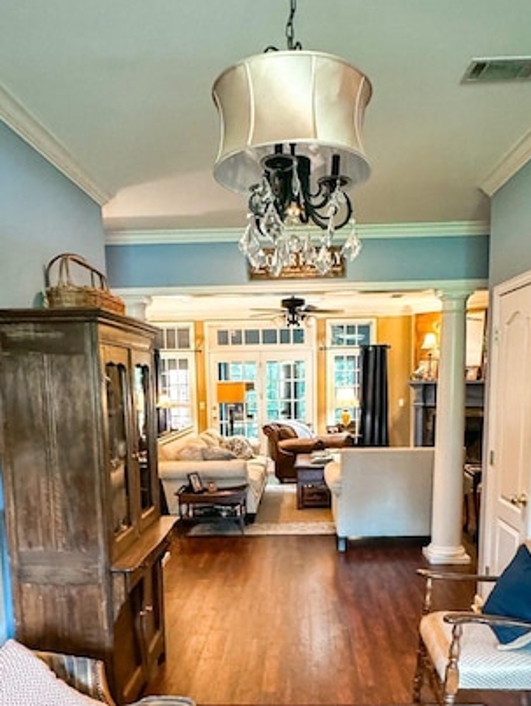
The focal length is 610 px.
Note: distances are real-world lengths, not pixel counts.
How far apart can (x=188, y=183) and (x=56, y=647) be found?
9.16ft

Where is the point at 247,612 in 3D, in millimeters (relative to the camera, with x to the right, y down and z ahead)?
(-126, 1890, 4052)

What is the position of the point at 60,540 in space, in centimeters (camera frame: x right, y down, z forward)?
(-87, 82, 248)

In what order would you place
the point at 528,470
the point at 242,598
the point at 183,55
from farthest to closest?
1. the point at 242,598
2. the point at 528,470
3. the point at 183,55

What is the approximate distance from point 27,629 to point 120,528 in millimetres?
588

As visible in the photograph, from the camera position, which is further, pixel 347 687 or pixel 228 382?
pixel 228 382

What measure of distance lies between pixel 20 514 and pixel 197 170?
7.32 ft

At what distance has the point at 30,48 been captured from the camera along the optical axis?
2490mm

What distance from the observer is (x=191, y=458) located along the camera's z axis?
6668 mm

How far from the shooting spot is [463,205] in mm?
4573

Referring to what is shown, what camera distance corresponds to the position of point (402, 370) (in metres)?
10.3

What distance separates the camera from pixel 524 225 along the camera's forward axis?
351cm

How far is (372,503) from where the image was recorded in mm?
5702

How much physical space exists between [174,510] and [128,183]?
3.94 m

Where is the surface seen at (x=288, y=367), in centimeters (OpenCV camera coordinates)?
(41, 40, 1064)

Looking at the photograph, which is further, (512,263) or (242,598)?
(242,598)

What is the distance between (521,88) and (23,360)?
93.6 inches

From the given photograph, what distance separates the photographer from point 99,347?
2550 millimetres

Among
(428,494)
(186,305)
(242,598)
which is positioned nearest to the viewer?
(242,598)

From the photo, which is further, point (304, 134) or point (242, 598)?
point (242, 598)

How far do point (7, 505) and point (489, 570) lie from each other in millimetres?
3032

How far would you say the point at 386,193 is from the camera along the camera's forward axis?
4254 millimetres

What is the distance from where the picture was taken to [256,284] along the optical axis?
16.8 feet
